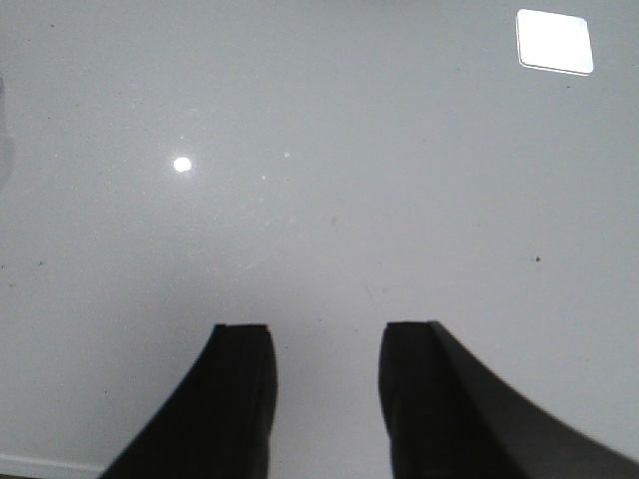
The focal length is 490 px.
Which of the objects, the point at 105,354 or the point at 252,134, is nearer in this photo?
the point at 105,354

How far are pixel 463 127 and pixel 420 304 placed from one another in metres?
0.159

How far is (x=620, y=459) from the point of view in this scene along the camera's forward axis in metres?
0.068

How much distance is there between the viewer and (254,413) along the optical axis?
0.271 feet

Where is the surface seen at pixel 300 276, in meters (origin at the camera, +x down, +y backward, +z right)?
(0.034, -0.340, -0.011)

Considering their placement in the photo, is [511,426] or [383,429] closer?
[511,426]

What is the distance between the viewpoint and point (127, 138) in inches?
14.80

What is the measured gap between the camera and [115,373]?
12.01 inches

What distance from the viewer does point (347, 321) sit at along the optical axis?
12.98 inches

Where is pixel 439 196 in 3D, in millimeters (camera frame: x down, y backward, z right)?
(-24, -376, 94)

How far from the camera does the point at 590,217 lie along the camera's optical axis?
37.9cm

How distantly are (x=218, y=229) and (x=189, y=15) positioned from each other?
8.18 inches

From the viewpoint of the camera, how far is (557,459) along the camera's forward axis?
68 mm

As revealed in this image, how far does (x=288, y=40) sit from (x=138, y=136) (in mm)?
154

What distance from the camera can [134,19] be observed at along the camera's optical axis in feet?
1.398

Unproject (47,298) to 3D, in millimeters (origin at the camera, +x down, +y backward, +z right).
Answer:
(46, -321, -174)

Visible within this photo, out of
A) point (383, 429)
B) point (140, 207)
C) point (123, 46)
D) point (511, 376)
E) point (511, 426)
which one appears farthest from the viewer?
point (123, 46)

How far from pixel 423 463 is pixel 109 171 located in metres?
0.342

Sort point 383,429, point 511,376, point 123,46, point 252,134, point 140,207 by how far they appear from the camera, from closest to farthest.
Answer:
point 383,429, point 511,376, point 140,207, point 252,134, point 123,46

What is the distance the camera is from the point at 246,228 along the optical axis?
352 millimetres

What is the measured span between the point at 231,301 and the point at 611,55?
1.337ft

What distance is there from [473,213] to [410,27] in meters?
0.189

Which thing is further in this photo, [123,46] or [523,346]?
[123,46]
